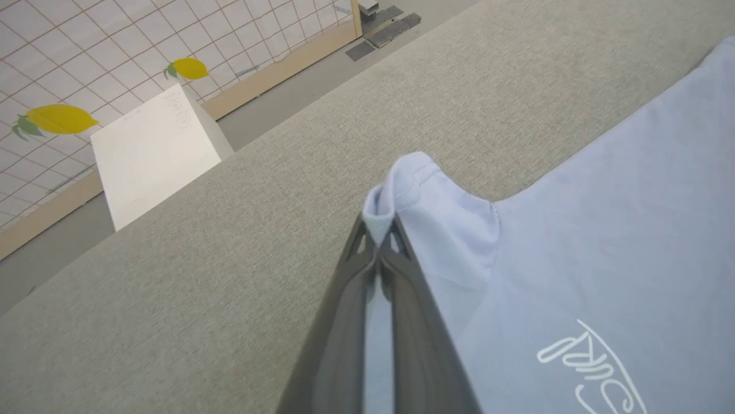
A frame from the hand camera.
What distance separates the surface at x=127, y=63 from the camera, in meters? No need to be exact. 0.49
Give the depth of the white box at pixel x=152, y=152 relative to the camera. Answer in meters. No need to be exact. 0.52
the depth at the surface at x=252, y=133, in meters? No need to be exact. 0.68
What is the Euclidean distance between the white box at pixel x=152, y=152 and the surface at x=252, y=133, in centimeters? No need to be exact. 22
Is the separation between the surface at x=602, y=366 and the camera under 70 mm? Nope.
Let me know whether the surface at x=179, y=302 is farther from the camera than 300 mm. Nope.
